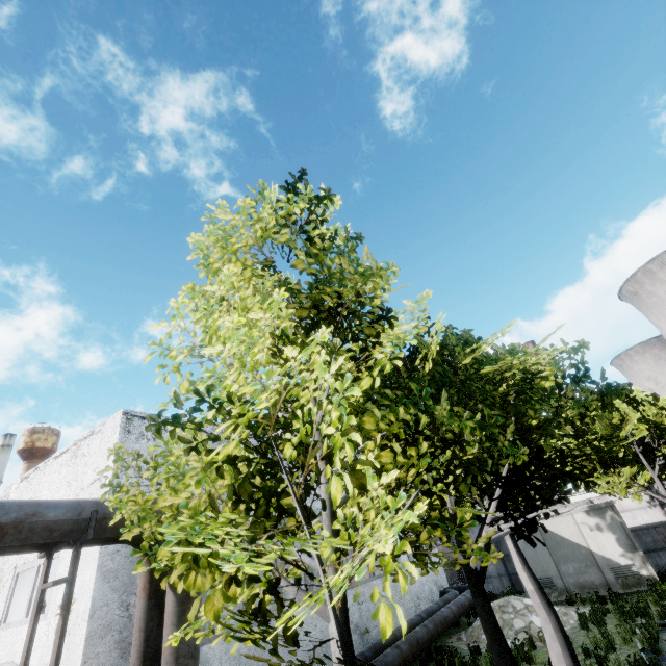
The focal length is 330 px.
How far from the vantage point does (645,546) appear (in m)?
17.2

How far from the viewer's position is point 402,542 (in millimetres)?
2949

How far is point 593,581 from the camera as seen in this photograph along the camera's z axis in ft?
49.9

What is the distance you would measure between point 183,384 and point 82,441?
25.2 ft

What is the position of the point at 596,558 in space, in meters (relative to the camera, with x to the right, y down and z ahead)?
(12.22, 10.43, 15.42)

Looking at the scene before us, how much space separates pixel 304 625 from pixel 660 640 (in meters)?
10.4

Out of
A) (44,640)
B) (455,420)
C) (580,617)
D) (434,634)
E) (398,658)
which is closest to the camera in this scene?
(455,420)

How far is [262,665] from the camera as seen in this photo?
8523 millimetres

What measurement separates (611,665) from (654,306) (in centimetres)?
9422

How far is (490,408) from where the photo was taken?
577cm

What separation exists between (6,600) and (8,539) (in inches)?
274

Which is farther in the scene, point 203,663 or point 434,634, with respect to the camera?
point 434,634

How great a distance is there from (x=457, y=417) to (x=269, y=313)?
2889 mm

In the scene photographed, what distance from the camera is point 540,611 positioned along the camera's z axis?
9828 mm

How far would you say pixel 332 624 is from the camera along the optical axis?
324 cm

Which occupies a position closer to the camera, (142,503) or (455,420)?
(142,503)

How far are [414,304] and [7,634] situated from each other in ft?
39.8

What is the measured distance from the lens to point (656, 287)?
2906 inches

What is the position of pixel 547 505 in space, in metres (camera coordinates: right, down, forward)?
(4.89, 3.92, 7.57)

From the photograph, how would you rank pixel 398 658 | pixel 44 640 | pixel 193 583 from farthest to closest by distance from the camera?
pixel 398 658
pixel 44 640
pixel 193 583

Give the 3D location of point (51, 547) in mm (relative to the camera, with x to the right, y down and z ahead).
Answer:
(-4735, 3615, 5602)

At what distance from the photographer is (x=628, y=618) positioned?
10.6m

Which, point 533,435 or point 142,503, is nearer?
point 142,503
